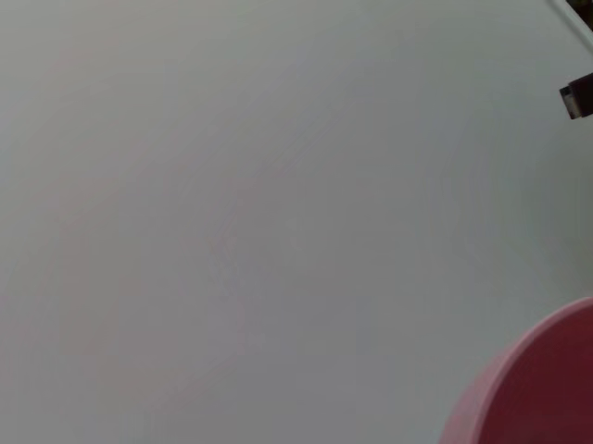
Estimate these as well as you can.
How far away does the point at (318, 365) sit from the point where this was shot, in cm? Looks like 45.7 cm.
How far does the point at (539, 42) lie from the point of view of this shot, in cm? 82.1 cm.
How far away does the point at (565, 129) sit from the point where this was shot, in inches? Looks like 29.8 in.
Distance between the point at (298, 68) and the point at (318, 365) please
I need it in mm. I'd say 309 mm.
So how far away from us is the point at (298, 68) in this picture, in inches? It's roughly 23.3 in from the lens.
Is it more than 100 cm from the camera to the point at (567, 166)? no
